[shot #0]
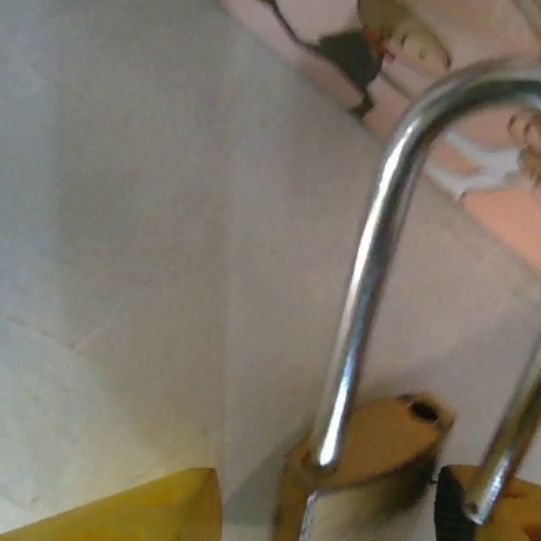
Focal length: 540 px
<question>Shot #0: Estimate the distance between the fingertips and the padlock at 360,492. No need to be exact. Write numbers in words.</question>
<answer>Nineteen millimetres</answer>
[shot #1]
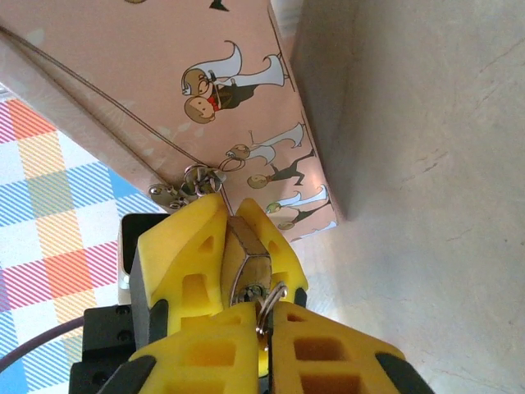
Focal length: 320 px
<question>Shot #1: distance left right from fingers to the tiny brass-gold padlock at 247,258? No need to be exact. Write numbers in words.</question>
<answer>Five millimetres left</answer>
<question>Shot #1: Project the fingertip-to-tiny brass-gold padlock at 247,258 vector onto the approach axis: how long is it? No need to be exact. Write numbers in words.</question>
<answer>Nine millimetres</answer>
